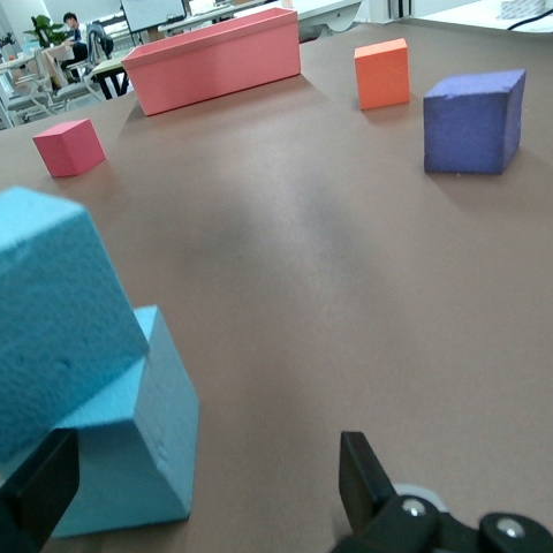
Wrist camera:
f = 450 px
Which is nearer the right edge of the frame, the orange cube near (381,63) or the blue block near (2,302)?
The orange cube
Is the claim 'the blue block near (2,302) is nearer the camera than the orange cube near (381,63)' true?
Yes
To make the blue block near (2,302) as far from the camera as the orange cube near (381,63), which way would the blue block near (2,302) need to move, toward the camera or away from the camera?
Away from the camera
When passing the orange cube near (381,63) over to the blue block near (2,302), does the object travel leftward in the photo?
Yes
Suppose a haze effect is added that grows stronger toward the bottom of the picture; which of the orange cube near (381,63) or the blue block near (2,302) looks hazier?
The blue block
